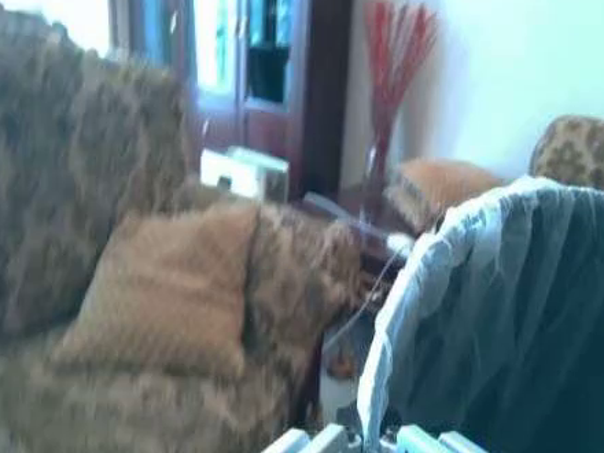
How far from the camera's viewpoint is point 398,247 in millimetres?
1713

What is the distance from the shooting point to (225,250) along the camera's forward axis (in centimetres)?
117.9

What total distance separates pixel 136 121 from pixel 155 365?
0.607 meters

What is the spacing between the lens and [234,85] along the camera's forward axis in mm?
2720

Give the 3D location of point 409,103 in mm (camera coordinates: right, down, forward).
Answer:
(589, -500, 2419)

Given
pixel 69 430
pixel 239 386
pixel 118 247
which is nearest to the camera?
pixel 69 430

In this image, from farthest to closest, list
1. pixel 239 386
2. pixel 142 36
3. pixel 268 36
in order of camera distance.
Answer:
pixel 142 36 > pixel 268 36 > pixel 239 386

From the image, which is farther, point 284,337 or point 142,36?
point 142,36

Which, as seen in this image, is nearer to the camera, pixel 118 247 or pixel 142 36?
pixel 118 247

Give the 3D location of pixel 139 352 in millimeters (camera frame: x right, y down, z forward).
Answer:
(-384, 225, 1084)

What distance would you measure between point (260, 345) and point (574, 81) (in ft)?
5.473

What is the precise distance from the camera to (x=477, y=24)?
2155mm

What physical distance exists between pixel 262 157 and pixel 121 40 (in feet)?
4.834

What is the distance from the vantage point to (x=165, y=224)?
4.318ft

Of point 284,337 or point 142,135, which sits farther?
point 142,135

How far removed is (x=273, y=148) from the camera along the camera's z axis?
2.593m

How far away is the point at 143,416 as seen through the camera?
0.967 m

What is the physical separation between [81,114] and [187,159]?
0.332 metres

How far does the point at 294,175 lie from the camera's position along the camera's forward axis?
8.081ft

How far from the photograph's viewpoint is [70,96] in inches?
50.14

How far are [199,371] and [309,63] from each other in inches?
62.75

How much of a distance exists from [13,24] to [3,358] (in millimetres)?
641

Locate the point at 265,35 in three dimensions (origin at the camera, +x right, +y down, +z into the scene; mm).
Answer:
(-194, -796, 2574)
